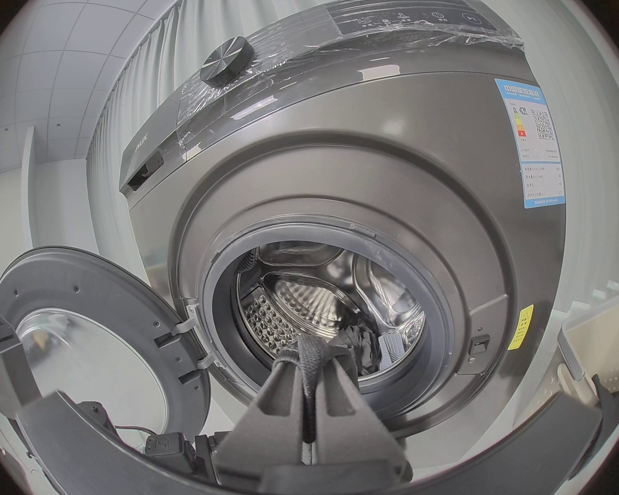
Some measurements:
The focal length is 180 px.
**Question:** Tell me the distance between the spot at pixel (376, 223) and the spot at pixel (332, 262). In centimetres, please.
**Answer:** About 32.4 cm

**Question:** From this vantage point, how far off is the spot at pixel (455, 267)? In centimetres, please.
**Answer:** About 13.0 cm

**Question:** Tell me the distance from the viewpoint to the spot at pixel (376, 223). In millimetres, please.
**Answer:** About 142 mm

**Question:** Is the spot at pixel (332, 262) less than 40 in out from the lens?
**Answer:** Yes

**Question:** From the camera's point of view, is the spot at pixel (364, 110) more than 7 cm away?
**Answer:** Yes

